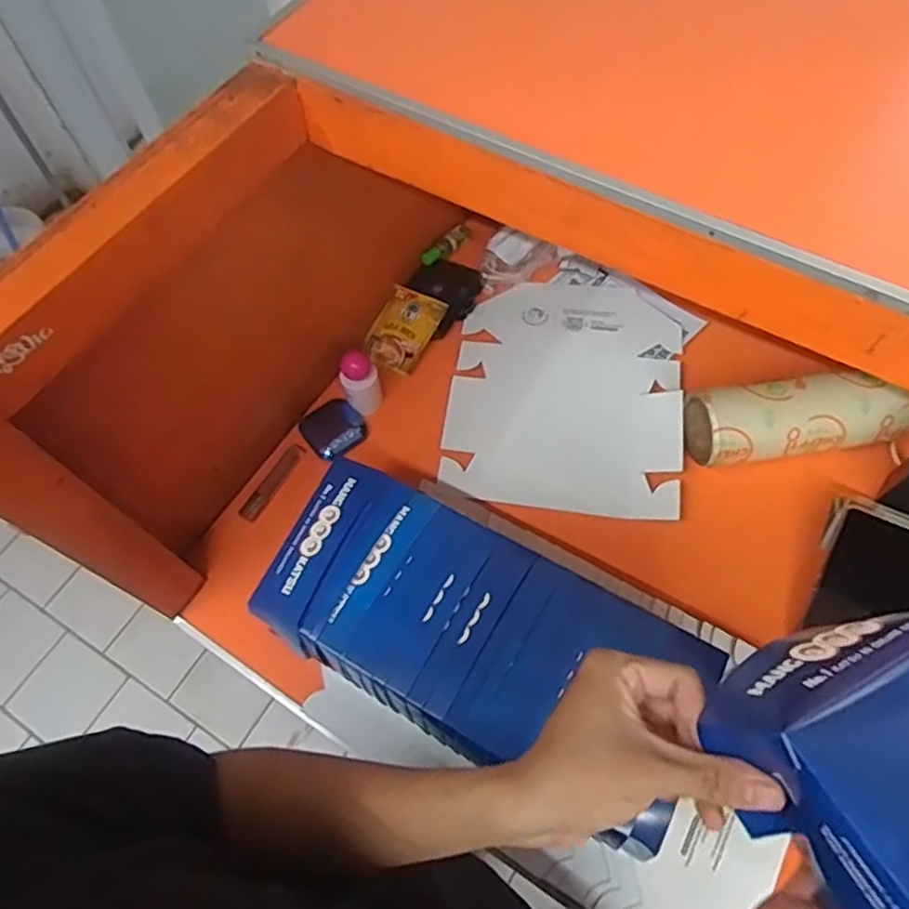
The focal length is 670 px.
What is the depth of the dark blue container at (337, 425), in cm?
85.4
